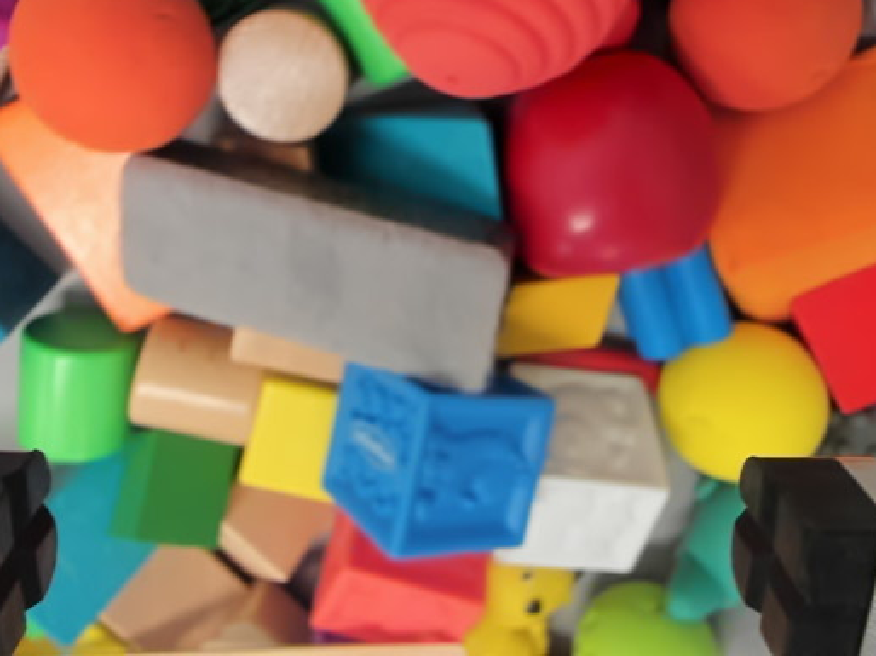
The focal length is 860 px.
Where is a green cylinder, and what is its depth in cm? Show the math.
Position in the image: (77, 362)
Edges: (77, 463), (82, 308)
Size in the image = sqrt((82 - 77)**2 + (463 - 308)**2) = 155 px
Real size ~ 6.0 cm
Depth = focal length * real size / size in the image = 860 * 6.0 / 155 = 33.3 cm
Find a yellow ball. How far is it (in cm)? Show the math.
Position in the image: (745, 396)
Edges: (674, 442), (817, 366)
Size in the image = sqrt((817 - 674)**2 + (442 - 366)**2) = 162 px
Real size ~ 6.0 cm
Depth = focal length * real size / size in the image = 860 * 6.0 / 162 = 31.9 cm
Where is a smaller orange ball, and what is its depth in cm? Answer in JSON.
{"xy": [111, 46], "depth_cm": 24.4}
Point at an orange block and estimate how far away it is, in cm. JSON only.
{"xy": [835, 178], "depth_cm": 29.5}
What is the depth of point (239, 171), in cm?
27.8
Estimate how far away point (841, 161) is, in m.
0.295
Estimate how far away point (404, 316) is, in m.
0.268
